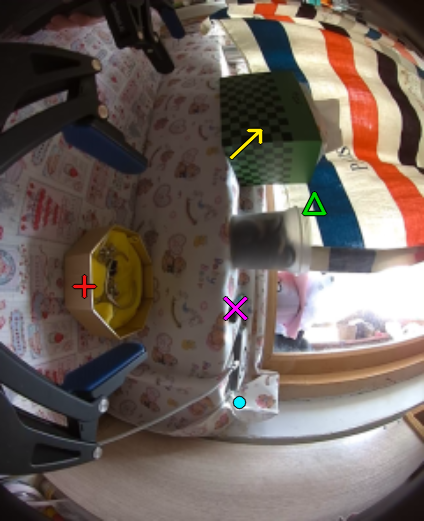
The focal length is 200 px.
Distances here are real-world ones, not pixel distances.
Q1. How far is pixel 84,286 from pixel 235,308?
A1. Estimated: 0.181 m.

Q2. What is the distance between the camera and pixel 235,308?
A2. Depth: 0.252 m.

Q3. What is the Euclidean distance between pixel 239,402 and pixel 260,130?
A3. It comes to 0.396 m.

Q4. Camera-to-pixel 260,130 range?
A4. About 0.213 m.

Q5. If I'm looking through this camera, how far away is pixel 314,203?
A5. The camera is 0.281 m from pixel 314,203.

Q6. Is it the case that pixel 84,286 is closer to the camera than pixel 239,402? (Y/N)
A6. Y

